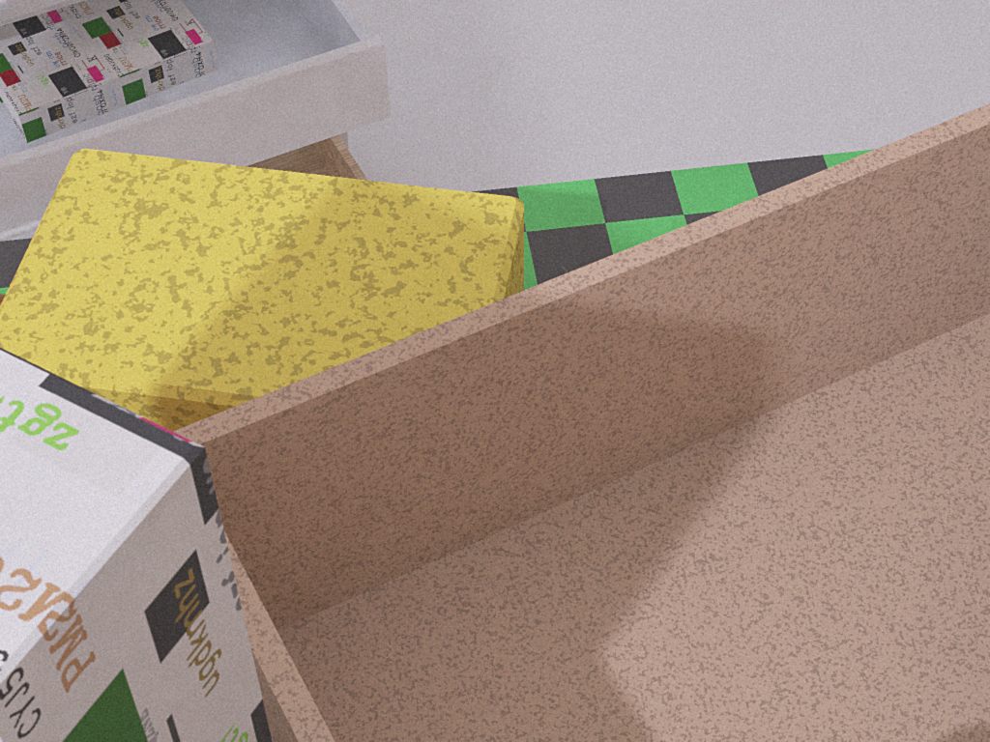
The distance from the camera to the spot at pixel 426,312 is 40 cm.
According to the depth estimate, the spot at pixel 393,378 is 34 cm from the camera.
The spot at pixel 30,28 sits 147 cm from the camera.
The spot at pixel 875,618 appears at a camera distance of 38 cm.
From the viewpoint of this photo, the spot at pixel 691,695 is 37 cm away.
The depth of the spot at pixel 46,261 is 41 cm.
